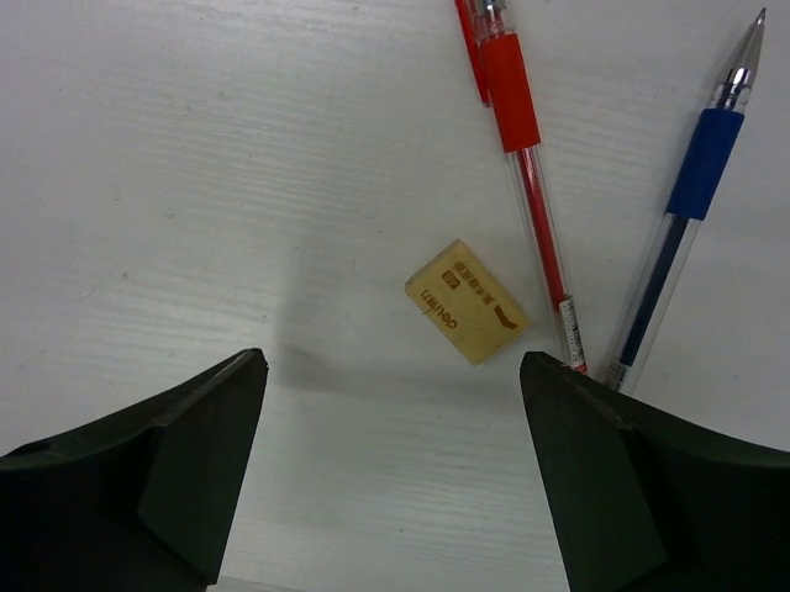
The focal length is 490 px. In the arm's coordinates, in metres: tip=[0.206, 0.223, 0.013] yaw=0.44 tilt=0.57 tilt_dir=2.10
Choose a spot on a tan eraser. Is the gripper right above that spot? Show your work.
Tan eraser: at (468, 302)
Where the gripper would land: (393, 348)
Error right in the picture: about 0.023 m
Error up in the picture: about 0.019 m
Picture right, in the arm's axes = (cos(yaw), sin(yaw)) = (cos(0.44), sin(0.44)) = (0.905, 0.426)
Picture up, in the arm's axes = (-sin(yaw), cos(yaw)) = (-0.426, 0.905)
Move = error right * picture right + error up * picture up = 0.023 * (0.905, 0.426) + 0.019 * (-0.426, 0.905) = (0.013, 0.027) m
New position = tip + move = (0.206, 0.223) + (0.013, 0.027) = (0.219, 0.250) m
Length of the move = sqrt(0.013^2 + 0.027^2) = 0.030 m
Lined up (within 0.02 m)? 0.030 >= 0.02, so no
